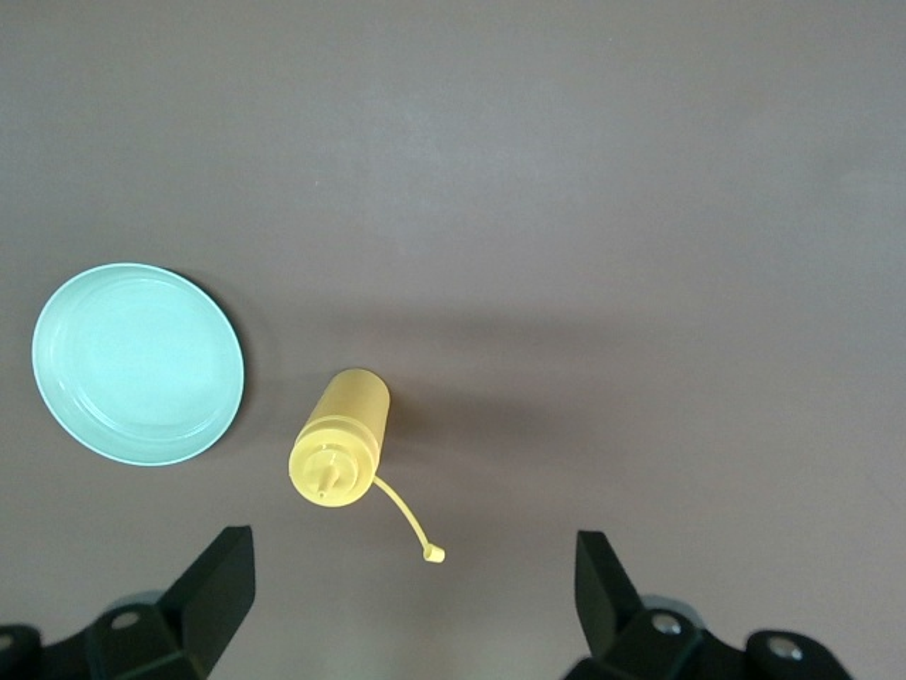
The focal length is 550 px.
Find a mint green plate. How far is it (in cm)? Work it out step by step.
Position in the image: (136, 354)
Edges: (33, 364), (242, 364)
Size in the image = 242 − 33 = 209 px
Real size ≈ 19.8 cm
Distance from the camera = focal length × real size ÷ size in the image = 550 × 19.8 ÷ 209 = 52.1 cm
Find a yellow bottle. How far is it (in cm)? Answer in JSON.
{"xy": [334, 456], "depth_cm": 37.8}
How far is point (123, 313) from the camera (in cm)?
52.6
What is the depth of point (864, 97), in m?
0.499
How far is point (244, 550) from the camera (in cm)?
14.5
